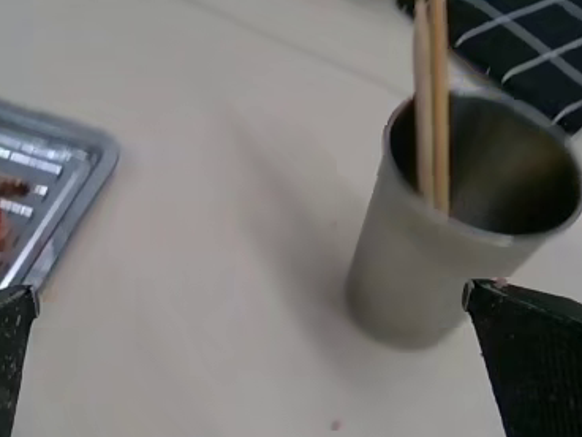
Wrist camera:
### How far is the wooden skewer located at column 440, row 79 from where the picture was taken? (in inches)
Depth: 7.9 in.

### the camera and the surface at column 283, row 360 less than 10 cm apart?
no

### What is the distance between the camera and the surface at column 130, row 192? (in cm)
I'd estimate 28.0 cm.

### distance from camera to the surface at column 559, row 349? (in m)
Roughly 0.081 m.

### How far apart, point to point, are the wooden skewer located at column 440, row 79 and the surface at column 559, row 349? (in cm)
Approximately 13.5 cm.

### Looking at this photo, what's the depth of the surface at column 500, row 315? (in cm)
It's about 9.7 cm away.

